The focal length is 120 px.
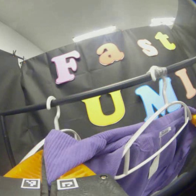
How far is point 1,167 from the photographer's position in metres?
0.50

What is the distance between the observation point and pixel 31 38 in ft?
6.92

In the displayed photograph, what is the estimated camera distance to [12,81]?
0.92 meters

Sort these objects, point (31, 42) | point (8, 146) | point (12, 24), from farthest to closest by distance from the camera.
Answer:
point (31, 42) > point (12, 24) > point (8, 146)

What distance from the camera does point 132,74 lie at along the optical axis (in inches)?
38.27

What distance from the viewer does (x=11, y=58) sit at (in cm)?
100.6

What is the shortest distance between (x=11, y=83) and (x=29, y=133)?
577 mm

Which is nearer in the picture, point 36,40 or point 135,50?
point 135,50

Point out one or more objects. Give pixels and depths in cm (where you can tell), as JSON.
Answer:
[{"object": "purple clothes", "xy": [106, 149]}, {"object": "black rail", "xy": [106, 89], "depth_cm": 24.3}, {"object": "white hanger", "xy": [155, 138]}]

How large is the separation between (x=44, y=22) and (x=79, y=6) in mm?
833

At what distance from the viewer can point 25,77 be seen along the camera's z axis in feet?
3.42

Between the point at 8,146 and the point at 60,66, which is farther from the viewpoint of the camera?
the point at 60,66

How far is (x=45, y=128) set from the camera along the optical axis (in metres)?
0.90

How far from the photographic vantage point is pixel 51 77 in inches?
41.55

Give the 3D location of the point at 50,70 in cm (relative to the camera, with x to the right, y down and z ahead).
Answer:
(-44.9, -31.2, 107.2)

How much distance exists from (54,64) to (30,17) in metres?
1.55

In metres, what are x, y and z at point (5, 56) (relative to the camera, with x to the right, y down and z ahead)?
(-0.943, -0.508, 0.908)

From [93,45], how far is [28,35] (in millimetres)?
1872
